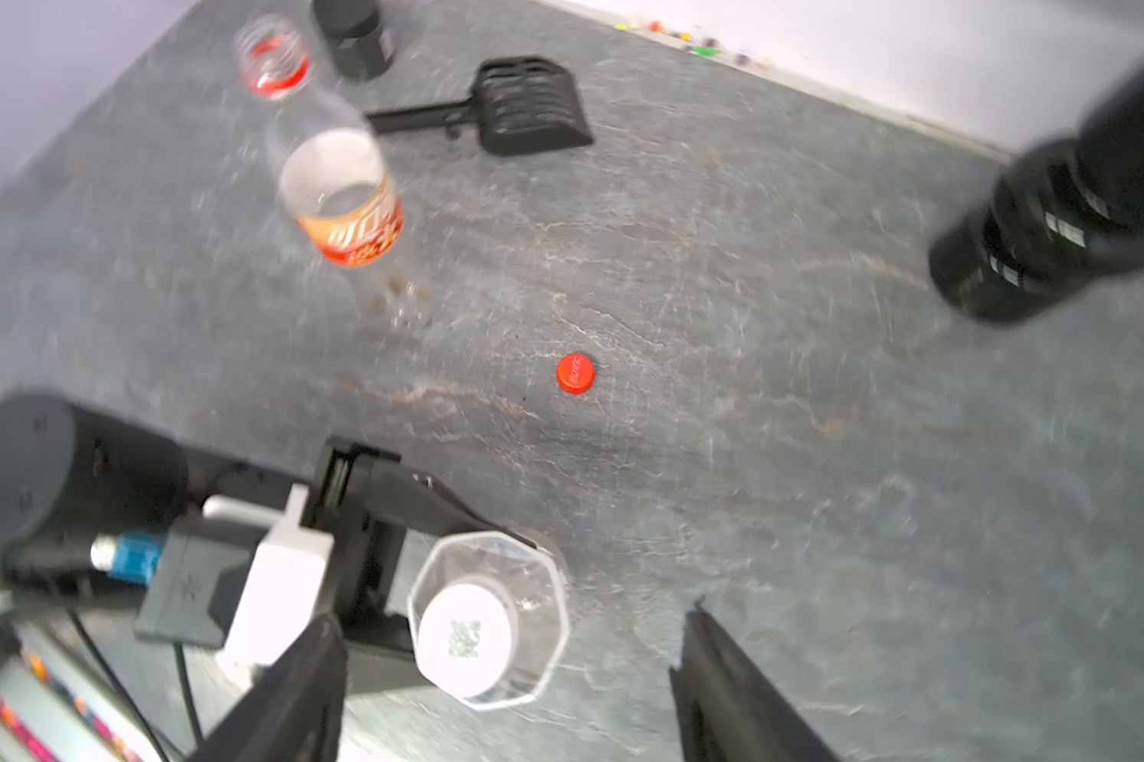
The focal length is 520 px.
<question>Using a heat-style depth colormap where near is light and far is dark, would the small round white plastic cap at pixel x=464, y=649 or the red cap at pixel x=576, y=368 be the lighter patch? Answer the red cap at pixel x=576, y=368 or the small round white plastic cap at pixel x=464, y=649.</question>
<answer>the small round white plastic cap</answer>
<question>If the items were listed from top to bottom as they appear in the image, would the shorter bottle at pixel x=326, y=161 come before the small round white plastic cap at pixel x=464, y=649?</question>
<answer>yes</answer>
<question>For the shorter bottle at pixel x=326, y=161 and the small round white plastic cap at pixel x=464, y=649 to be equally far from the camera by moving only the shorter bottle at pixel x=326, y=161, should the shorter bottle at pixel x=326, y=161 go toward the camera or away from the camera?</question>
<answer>toward the camera</answer>
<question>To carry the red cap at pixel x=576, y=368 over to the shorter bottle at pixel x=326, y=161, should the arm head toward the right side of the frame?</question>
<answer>no</answer>
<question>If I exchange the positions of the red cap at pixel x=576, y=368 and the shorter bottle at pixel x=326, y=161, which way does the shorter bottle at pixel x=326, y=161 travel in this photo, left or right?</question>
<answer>right</answer>
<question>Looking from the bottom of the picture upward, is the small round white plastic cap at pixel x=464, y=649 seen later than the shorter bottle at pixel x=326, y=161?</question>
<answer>no</answer>
